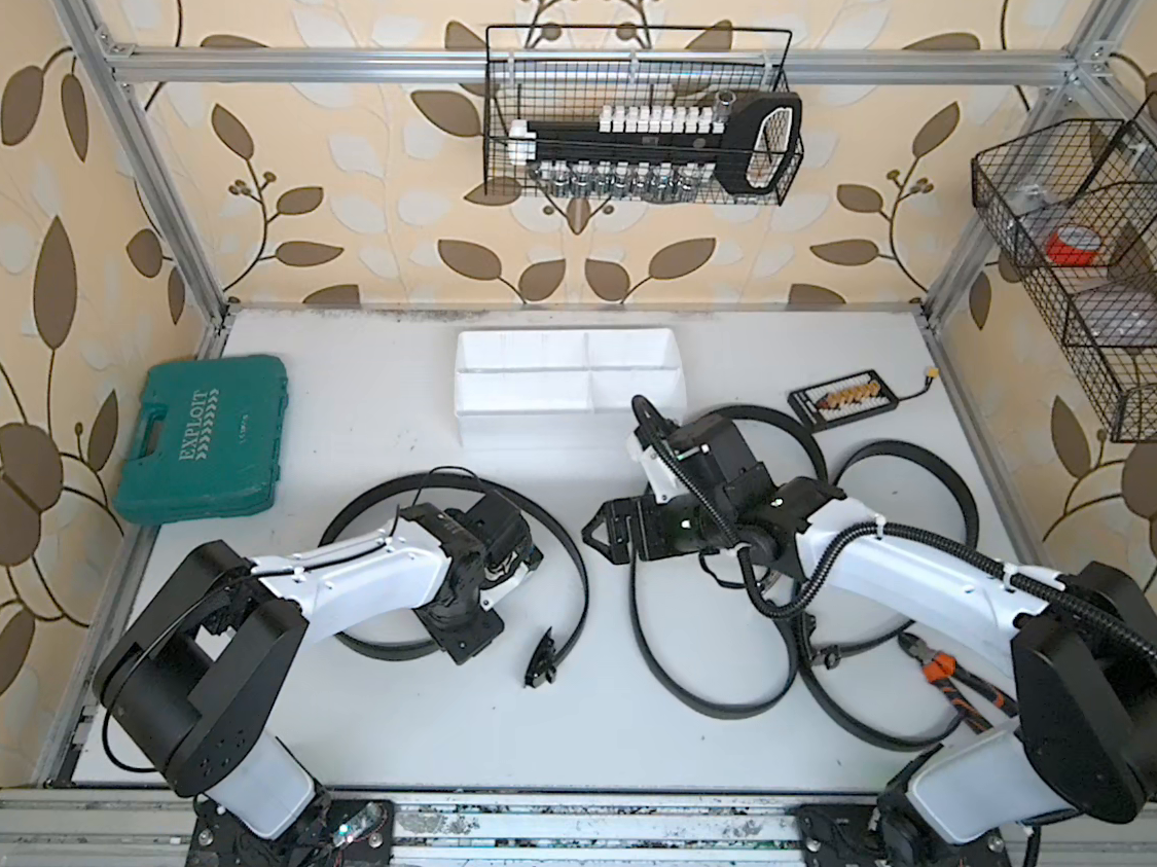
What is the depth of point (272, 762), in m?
0.57
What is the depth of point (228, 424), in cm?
101.9
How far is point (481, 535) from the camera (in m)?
0.73
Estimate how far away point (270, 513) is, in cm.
100.4
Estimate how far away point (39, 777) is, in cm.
84.3
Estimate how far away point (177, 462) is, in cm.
99.0
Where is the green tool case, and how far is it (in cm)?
(210, 434), 100.9 cm
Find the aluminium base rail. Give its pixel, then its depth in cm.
(119, 844), 76.8 cm
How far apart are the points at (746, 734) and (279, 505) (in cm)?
63.5
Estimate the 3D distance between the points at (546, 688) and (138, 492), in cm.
57.4
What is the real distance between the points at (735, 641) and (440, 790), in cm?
37.0
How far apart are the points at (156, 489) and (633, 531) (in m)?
0.62
